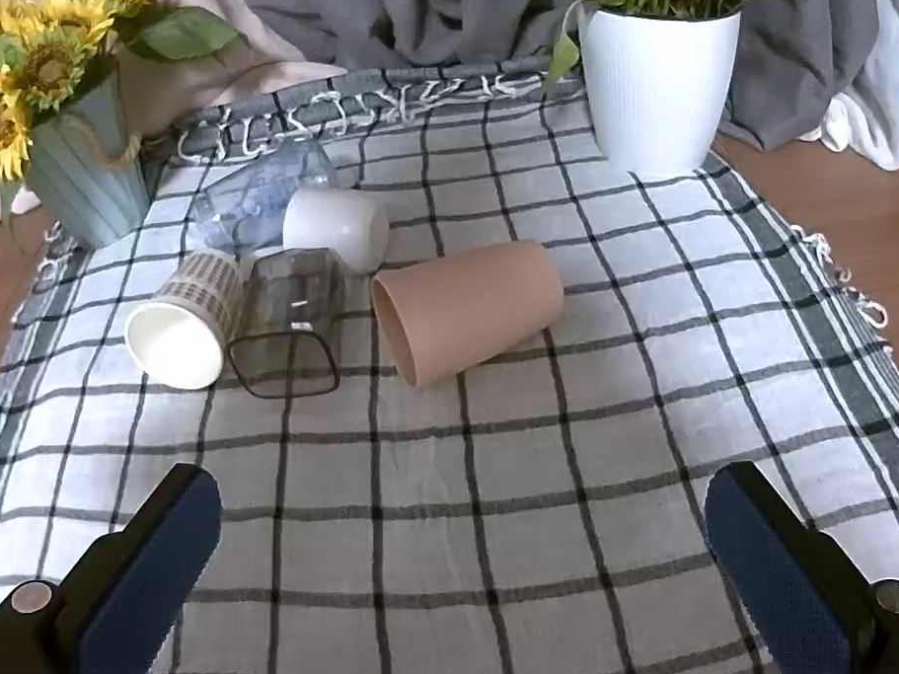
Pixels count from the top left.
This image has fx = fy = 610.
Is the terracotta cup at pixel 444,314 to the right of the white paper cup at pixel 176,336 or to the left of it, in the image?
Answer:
Right
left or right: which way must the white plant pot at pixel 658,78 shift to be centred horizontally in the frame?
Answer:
Left
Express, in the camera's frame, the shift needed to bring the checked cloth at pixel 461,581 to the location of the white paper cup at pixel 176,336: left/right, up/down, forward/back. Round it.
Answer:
Left by 8 in, up by 5 in, forward by 3 in
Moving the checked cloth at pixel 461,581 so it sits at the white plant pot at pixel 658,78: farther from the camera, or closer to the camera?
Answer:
Farther
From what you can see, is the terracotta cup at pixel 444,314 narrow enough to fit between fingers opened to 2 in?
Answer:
No
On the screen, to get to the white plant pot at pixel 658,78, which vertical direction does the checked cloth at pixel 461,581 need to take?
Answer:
Up
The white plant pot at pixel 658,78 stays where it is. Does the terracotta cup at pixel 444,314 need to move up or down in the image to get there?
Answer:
Up
